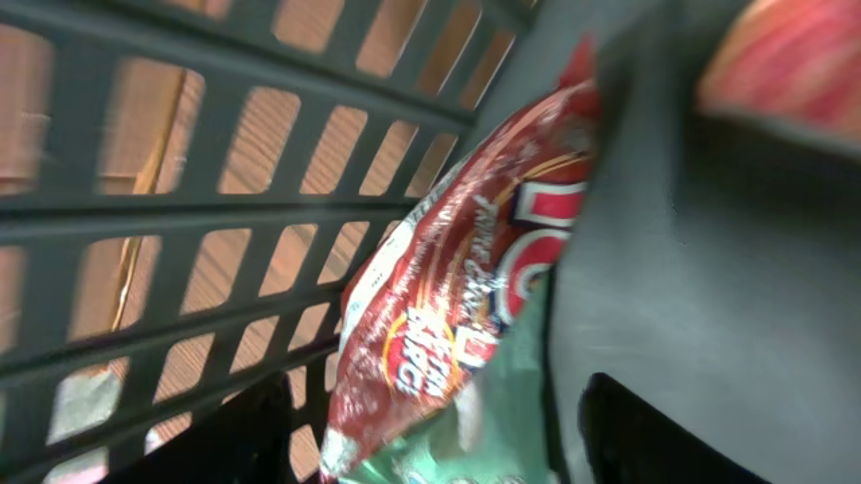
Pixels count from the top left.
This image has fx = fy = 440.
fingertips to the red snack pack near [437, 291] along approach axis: 44 millimeters
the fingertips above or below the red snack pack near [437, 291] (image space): below
